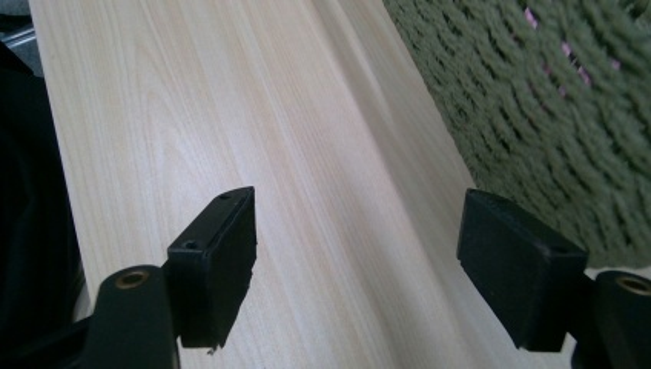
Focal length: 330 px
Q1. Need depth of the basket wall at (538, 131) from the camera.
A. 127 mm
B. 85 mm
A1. A

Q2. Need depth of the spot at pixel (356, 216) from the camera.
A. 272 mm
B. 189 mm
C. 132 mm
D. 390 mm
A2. B

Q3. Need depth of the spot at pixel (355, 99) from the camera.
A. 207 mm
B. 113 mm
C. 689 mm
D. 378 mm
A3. A

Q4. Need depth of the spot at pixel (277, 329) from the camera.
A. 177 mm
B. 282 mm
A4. A

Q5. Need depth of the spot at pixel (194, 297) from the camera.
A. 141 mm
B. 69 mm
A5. B

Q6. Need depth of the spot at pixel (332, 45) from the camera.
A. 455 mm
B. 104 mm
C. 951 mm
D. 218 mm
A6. D

